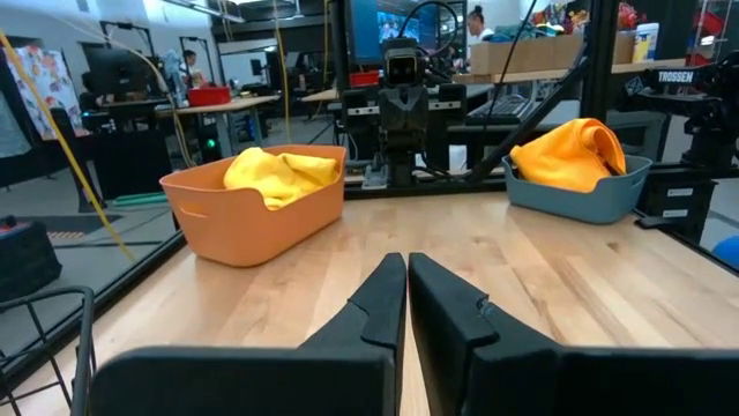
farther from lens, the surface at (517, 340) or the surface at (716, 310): The surface at (716, 310)
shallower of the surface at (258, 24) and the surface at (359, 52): The surface at (359, 52)
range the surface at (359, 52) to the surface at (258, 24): 4.69 m
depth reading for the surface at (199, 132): 4.87 m
